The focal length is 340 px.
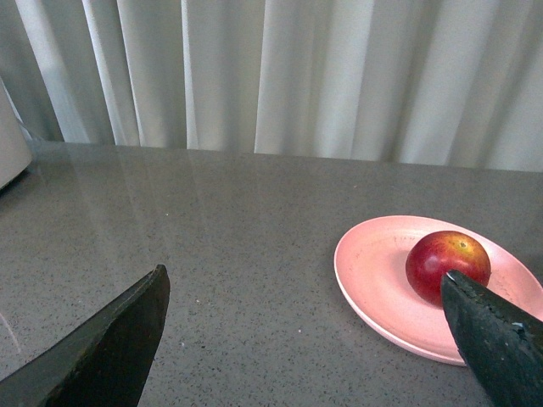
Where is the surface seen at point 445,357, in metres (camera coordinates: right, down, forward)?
(0.158, 0.135, 0.305)

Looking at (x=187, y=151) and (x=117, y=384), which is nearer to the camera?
(x=117, y=384)

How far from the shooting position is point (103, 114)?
77.4 cm

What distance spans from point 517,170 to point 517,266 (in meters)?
0.380

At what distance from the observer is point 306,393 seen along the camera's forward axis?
29.6cm

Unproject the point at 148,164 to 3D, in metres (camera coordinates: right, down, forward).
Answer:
(-0.257, -0.095, 0.714)

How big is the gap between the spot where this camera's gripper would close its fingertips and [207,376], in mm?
256

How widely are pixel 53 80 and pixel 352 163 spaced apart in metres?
0.653

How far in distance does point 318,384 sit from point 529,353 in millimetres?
267

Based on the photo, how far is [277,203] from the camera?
57.1cm

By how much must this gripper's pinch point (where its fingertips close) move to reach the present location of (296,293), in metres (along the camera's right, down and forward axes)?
(0.021, 0.078, 0.294)

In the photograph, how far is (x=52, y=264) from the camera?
0.443m

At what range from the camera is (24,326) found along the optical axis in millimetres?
359

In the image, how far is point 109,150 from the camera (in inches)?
30.74

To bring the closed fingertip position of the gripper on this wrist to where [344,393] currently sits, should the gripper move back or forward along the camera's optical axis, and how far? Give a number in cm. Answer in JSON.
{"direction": "forward", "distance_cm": 19.4}

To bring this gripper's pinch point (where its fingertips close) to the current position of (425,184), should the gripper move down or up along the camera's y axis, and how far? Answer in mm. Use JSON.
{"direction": "up", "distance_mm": 67}

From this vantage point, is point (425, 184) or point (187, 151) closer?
point (425, 184)

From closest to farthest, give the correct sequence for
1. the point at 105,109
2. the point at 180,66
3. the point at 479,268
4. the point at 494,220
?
the point at 479,268 < the point at 494,220 < the point at 180,66 < the point at 105,109

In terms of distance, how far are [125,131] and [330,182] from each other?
47.2cm

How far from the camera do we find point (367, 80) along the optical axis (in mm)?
624

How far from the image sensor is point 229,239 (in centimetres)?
48.6

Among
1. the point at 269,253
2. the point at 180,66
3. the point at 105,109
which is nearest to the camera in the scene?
the point at 269,253

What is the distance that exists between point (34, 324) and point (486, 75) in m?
0.782

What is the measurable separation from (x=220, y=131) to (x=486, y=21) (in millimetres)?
517

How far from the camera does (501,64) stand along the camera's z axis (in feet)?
1.936

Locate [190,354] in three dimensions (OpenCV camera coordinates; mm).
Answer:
(-78, 142, 328)
